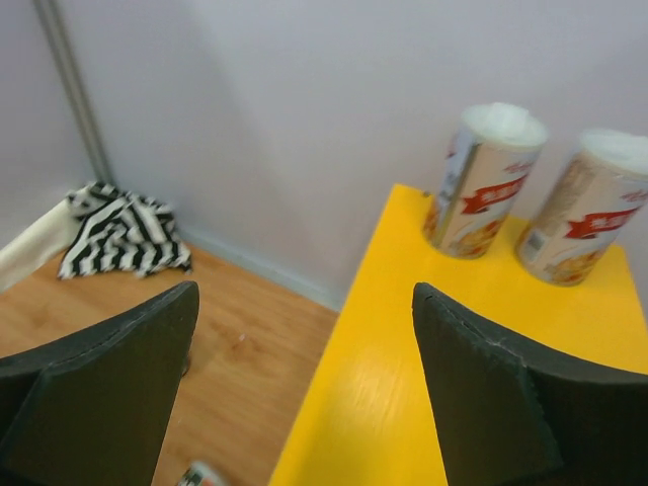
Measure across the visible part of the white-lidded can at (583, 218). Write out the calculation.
True span ~ 13.0 cm
Edge pixels: (546, 281), (633, 136)
Span in the image = sqrt((633 - 546)**2 + (281 - 136)**2) = 169 px
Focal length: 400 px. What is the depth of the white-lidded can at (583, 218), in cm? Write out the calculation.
Distance = focal length * true span / span in the image = 400 * 13.0 / 169 = 30.8 cm
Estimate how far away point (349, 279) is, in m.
0.722
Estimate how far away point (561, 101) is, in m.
0.408
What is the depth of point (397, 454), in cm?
23.3
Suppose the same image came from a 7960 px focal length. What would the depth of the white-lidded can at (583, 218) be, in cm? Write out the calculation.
Distance = focal length * true span / span in the image = 7960 * 13.0 / 169 = 612.3 cm
